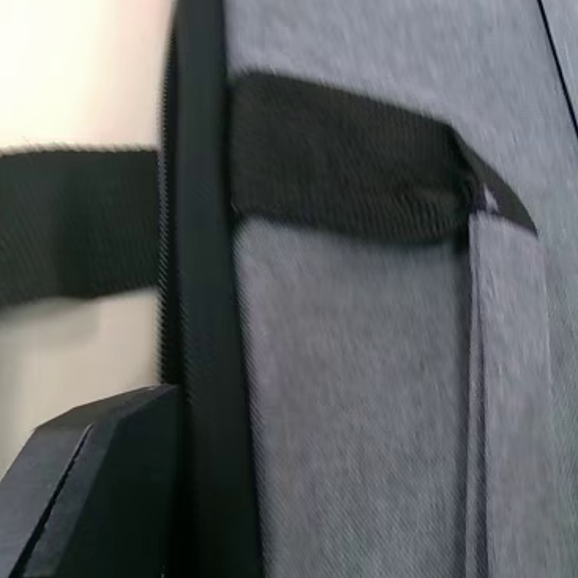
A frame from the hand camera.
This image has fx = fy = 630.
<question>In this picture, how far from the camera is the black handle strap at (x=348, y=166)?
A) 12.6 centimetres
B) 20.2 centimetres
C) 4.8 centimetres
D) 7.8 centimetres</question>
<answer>A</answer>
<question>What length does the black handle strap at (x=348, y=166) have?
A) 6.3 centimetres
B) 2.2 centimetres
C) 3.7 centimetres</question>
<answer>A</answer>
